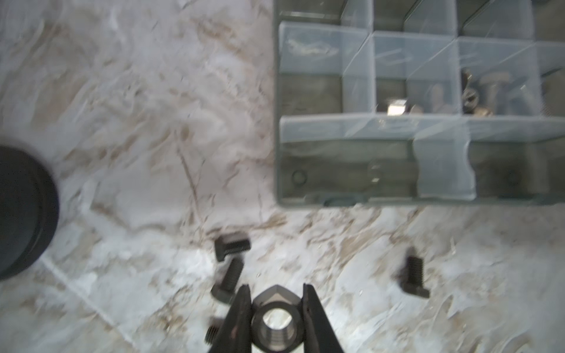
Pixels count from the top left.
the dull grey hex nut at (x=277, y=298) depth estimate - 85 mm
camera proximity pixel (x=447, y=86) vs pixel (x=477, y=157) - Pixel (x=447, y=86)
the dull grey hex nut at (x=277, y=298) ↔ pixel (x=447, y=86) distance - 206 mm
pixel (x=395, y=180) depth value - 208 mm
farther from lens, pixel (x=487, y=199) or pixel (x=130, y=220) - Pixel (x=487, y=199)
